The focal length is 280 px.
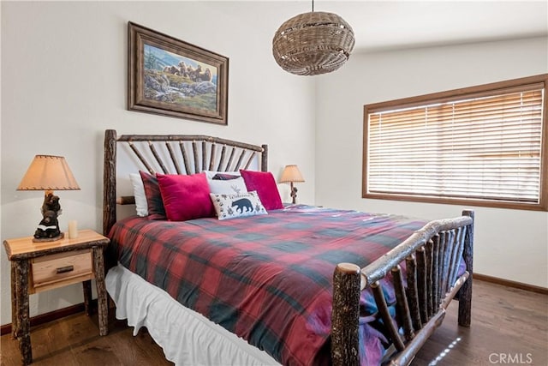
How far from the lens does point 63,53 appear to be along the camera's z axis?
2.07 meters

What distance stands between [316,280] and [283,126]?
3.11 metres

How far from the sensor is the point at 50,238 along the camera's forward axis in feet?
5.90

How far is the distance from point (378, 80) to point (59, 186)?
3.60 m

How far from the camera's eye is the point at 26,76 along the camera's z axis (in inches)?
75.6

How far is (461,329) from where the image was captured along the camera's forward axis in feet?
6.53

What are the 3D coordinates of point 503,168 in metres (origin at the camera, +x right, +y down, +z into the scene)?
(2.37, -0.15, 2.87)

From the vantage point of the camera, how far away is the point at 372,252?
130cm

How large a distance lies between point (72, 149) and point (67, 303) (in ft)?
3.89

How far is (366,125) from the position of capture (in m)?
3.82

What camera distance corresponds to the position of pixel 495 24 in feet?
8.25

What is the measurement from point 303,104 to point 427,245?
326 cm

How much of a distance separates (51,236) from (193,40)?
2147mm

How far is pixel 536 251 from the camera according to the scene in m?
2.68

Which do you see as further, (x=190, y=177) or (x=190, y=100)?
(x=190, y=100)

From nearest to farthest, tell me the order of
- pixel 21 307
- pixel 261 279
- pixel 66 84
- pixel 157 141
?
pixel 261 279, pixel 21 307, pixel 66 84, pixel 157 141

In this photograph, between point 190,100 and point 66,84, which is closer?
point 66,84

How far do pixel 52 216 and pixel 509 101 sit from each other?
13.4 ft

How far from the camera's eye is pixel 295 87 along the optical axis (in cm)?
405

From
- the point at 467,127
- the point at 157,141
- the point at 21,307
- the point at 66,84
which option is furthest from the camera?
the point at 467,127

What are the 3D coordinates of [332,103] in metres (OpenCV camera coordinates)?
(0.88, -1.19, 4.16)

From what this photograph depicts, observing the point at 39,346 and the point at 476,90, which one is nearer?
the point at 39,346

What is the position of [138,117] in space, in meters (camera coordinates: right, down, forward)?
(-1.21, -0.58, 2.49)
